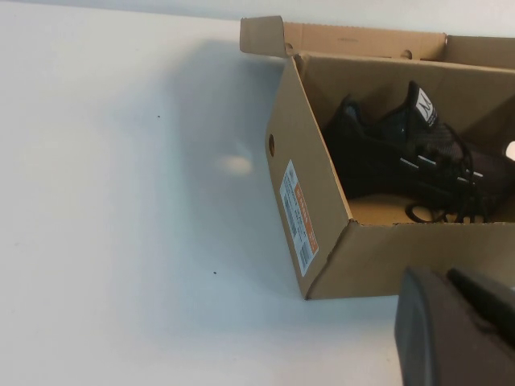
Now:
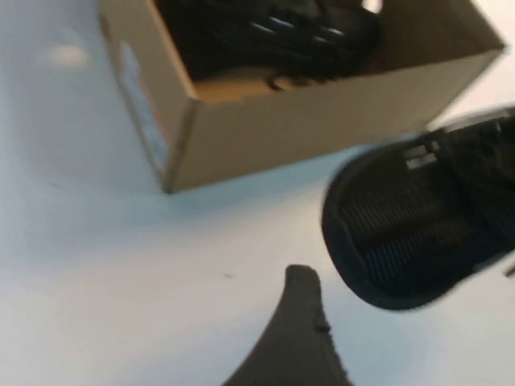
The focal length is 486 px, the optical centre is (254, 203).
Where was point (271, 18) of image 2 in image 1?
[418, 155]
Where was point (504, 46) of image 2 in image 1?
out of view
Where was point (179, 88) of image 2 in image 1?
[339, 208]
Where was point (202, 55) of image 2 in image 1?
[350, 180]
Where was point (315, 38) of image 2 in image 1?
[457, 177]
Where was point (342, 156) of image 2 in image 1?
hidden
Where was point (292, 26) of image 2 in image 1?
[435, 164]
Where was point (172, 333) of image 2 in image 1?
out of view
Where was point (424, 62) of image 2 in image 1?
out of view
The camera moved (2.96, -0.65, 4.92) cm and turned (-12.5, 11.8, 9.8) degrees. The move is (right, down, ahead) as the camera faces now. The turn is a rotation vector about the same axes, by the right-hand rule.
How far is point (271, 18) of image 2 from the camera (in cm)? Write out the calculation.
Match in image 1: (418, 155)
Lens distortion: small
Without the rotation = (418, 155) rotated by (12.5, -11.8, -9.8) degrees = (298, 29)
Disparity in x = 298 - 271 = 27 px
Pixels from centre = 298 - 254 = 44 px
Depth = (focal length × move right - pixels from centre × move ahead) / disparity = (486 × 2.96 - 44 × 4.92) / 27 = (1438.56 - 216.48) / 27 = 1222.08 / 27 = 45.3 cm
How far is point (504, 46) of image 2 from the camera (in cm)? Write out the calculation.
Match in image 1: out of view, so can't triangulate
Depth ≈ 44.3 cm
